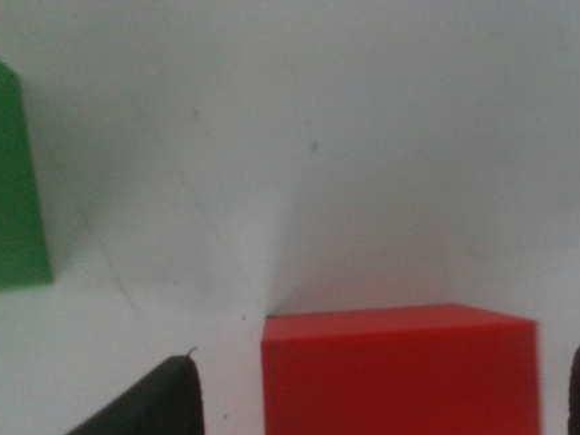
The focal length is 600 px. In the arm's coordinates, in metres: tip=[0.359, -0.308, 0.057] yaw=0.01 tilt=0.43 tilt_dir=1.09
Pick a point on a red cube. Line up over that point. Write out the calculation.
Red cube: at (399, 394)
Spot straight below the gripper: (385, 397)
Error right in the picture: about 0.000 m
Error up in the picture: about 0.004 m
Picture right, in the arm's axes = (cos(yaw), sin(yaw)) = (cos(0.01), sin(0.01)) = (1.000, 0.010)
Picture up, in the arm's axes = (-sin(yaw), cos(yaw)) = (-0.010, 1.000)
Move = error right * picture right + error up * picture up = 0.000 * (1.000, 0.010) + 0.004 * (-0.010, 1.000) = (0.000, 0.004) m
Goal = tip + move = (0.359, -0.308) + (0.000, 0.004) = (0.359, -0.304) m
Length of the move = sqrt(0.000^2 + 0.004^2) = 0.004 m
Lined up already (within 0.02 m)? 0.004 < 0.02, so yes
